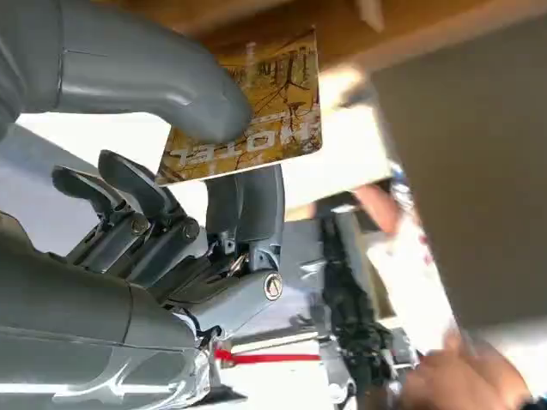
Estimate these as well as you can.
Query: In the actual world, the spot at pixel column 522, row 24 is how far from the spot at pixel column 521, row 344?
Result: approximately 8.8 in
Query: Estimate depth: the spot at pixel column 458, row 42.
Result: approximately 11.1 in
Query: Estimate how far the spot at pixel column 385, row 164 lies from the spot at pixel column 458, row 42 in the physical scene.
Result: approximately 10.2 in
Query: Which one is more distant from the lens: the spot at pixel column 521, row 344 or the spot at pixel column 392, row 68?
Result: the spot at pixel column 392, row 68
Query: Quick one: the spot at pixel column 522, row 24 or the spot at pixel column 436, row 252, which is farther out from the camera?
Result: the spot at pixel column 522, row 24
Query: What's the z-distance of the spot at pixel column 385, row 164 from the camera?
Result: approximately 20.9 in
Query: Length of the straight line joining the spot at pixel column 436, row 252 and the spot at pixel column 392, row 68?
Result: approximately 6.6 in
